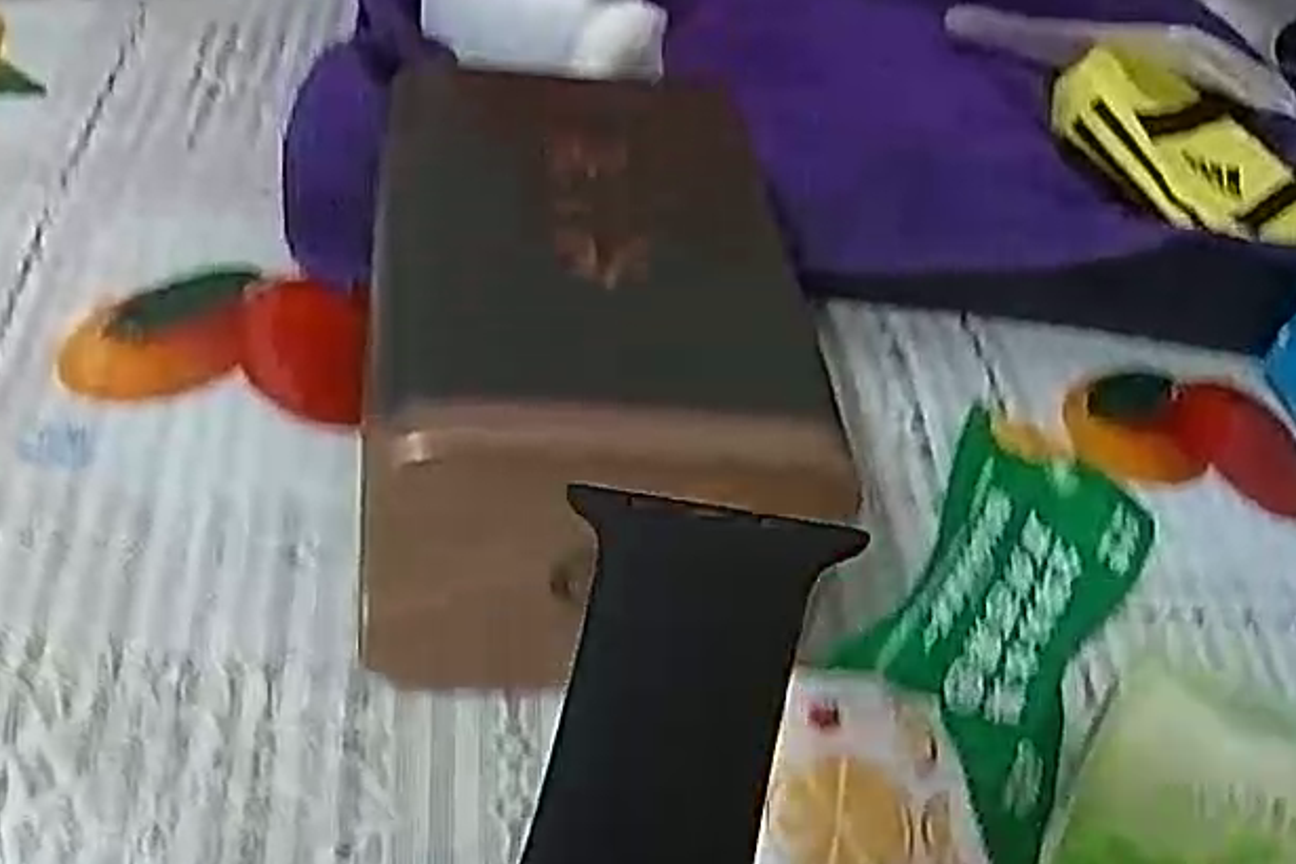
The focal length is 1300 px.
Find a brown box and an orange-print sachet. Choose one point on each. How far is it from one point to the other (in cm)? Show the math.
Brown box: pixel (588, 336), depth ≈ 20.9 cm
Orange-print sachet: pixel (873, 831), depth ≈ 22.0 cm
Difference across the image ≈ 9.7 cm
Depth difference = 22.0 - 20.9 = 1.1 cm
Total distance = √(difference across the image² + depth difference²) = √(9.7² + 1.1²) = 9.8 cm
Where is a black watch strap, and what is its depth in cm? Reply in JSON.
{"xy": [645, 799], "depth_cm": 12.0}
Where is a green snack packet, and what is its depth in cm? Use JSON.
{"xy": [1010, 588], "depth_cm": 26.8}
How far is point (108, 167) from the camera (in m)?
0.321
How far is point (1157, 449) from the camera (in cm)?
31.6
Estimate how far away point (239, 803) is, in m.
0.214
